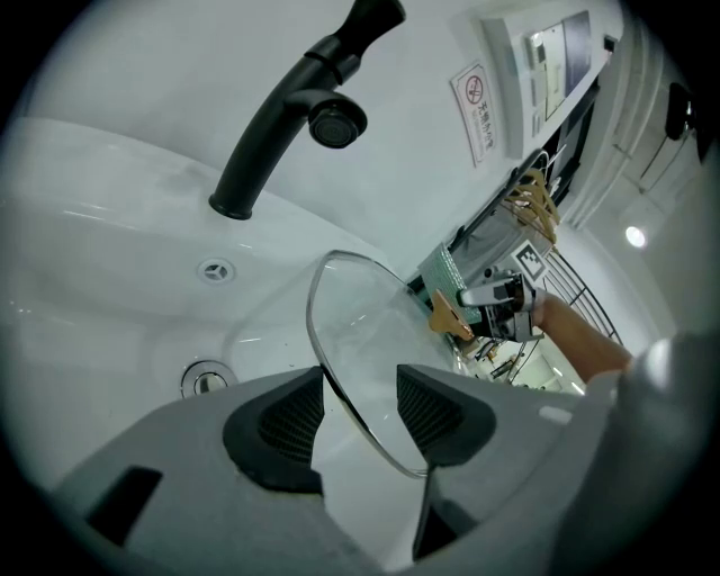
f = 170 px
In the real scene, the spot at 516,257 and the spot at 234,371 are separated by 17.3 in, point to point.
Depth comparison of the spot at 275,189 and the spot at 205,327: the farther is the spot at 275,189.
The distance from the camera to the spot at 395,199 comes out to 13.7 in.
